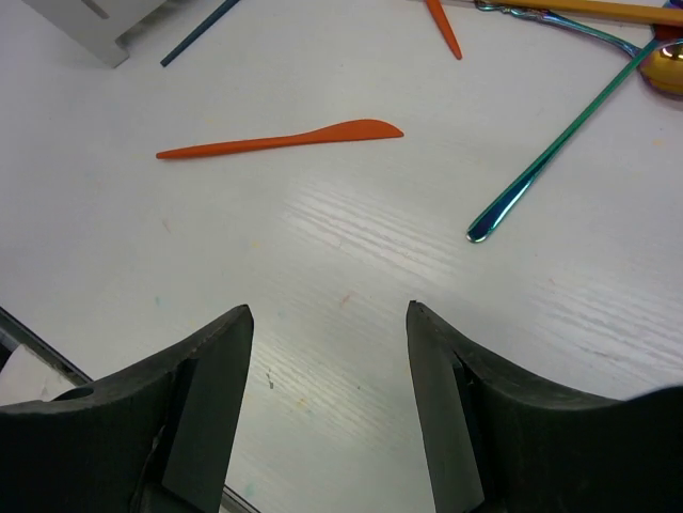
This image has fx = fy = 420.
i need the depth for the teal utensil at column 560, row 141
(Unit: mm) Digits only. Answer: 236
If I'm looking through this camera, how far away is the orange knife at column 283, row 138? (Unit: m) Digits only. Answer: 0.295
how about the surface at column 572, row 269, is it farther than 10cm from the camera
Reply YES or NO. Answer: YES
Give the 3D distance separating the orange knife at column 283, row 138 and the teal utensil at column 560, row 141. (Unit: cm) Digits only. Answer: 17.6
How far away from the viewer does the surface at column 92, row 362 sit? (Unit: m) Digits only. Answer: 0.310
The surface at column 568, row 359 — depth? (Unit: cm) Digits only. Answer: 21.6
